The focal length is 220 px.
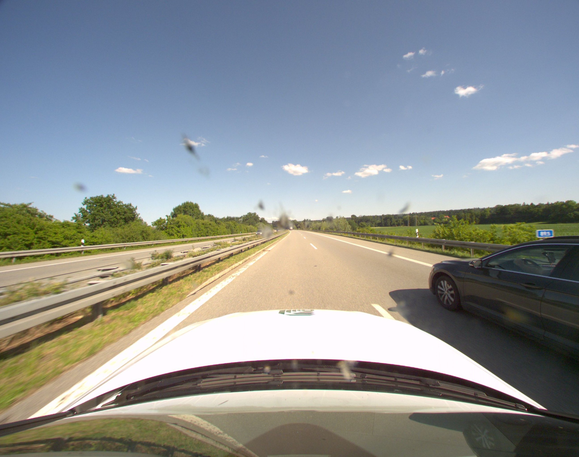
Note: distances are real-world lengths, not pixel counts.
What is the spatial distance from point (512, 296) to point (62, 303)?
5.94 m

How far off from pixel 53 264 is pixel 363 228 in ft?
124

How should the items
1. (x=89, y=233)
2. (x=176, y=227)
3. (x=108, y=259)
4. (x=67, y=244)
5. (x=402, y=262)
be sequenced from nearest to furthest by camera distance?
(x=402, y=262) < (x=108, y=259) < (x=67, y=244) < (x=89, y=233) < (x=176, y=227)

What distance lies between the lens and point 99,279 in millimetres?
4111

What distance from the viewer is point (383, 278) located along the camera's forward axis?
642 cm

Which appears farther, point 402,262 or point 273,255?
point 273,255

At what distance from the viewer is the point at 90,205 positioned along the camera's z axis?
36361mm

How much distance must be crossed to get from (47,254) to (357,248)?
2332 centimetres

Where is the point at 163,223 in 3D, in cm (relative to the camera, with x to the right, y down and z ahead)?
(-2218, -55, 3700)

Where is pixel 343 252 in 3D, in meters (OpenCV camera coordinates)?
(3.14, 1.54, 13.51)

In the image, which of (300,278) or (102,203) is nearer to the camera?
(300,278)

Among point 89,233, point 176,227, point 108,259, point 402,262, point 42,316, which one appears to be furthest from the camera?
point 176,227

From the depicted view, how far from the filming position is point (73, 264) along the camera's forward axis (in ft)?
38.3

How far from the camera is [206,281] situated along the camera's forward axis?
6295 mm

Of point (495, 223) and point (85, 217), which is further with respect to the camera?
point (85, 217)

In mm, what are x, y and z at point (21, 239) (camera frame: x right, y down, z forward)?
(-19269, 835, 15345)

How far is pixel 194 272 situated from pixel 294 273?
350 centimetres

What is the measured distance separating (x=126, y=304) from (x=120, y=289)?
92 cm

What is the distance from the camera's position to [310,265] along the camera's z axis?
8.92 metres

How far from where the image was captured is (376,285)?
568 cm

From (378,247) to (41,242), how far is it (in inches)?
1003

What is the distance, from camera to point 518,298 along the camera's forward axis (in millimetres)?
2817

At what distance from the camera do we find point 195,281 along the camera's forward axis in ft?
20.6
